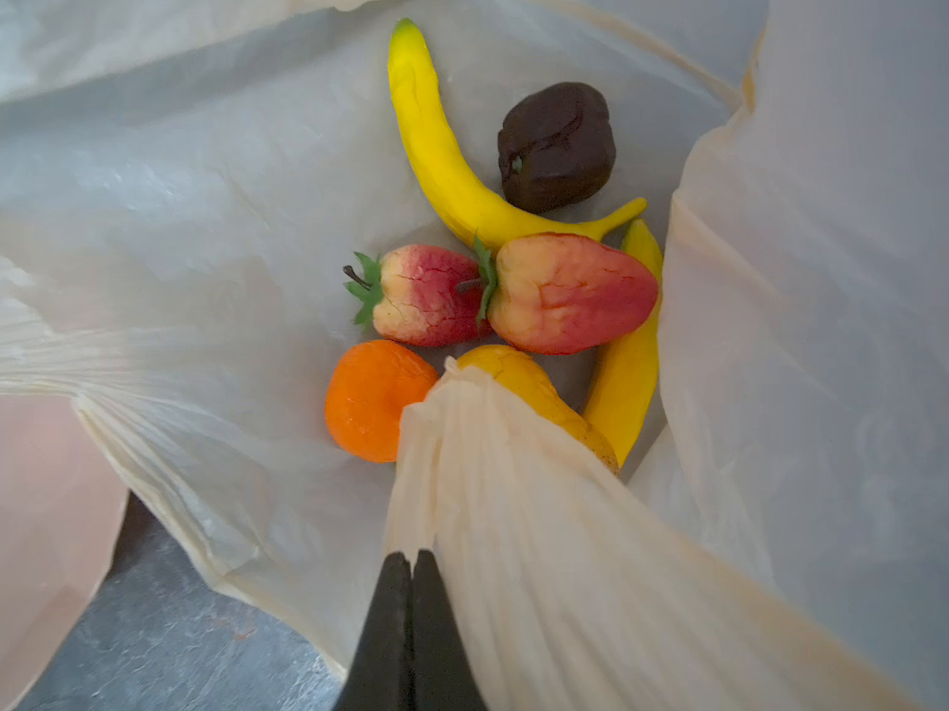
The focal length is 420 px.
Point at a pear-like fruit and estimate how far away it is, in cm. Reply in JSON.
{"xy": [525, 380], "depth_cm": 19.6}
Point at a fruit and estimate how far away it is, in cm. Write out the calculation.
Pixel: (567, 294)
Opposite edges: (500, 288), (654, 304)
Size in pixels = √((654 − 500)² + (304 − 288)²) = 155 px
Actual size ≈ 7.1 cm
Depth = focal length × actual size / size in pixels = 420 × 7.1 / 155 = 19.2 cm
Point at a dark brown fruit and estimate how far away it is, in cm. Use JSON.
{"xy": [555, 147], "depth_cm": 20.3}
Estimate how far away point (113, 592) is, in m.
0.254
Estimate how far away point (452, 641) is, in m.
0.067
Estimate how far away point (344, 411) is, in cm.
21.4
